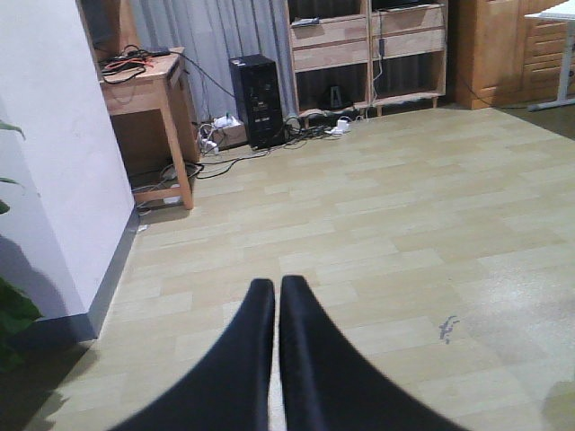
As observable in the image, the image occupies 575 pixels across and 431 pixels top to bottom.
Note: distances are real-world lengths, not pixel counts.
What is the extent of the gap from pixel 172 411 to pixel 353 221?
2048 millimetres

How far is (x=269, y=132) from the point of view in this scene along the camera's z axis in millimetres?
3171

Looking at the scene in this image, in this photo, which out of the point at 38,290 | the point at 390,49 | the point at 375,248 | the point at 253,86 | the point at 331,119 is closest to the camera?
the point at 38,290

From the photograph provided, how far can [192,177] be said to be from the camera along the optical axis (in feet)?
9.45

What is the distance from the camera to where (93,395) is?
132.8 centimetres

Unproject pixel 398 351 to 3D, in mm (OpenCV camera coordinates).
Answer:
(355, 459, 1326)

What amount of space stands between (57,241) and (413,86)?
3.25 meters

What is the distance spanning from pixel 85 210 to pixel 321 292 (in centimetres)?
91.5

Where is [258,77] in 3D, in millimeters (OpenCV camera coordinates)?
(-133, -801, 2998)

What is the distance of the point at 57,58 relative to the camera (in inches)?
63.75

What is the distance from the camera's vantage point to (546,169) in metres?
2.32

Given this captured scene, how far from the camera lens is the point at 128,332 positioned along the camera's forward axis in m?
1.57

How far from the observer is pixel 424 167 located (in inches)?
100.26

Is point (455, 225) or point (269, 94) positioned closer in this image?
point (455, 225)

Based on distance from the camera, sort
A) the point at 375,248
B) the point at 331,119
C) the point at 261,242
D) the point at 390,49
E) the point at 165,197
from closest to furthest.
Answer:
1. the point at 375,248
2. the point at 261,242
3. the point at 165,197
4. the point at 390,49
5. the point at 331,119

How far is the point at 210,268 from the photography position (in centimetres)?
186.4

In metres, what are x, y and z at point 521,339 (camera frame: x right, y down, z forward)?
(0.706, 0.416, 1.305)

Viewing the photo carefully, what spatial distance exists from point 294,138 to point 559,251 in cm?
201.3

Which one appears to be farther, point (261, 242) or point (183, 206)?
point (183, 206)

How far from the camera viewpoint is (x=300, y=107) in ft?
12.02

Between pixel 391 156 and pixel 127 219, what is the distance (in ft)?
5.23

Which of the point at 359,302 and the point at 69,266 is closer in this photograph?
the point at 69,266

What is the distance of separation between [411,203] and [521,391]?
111.6 cm
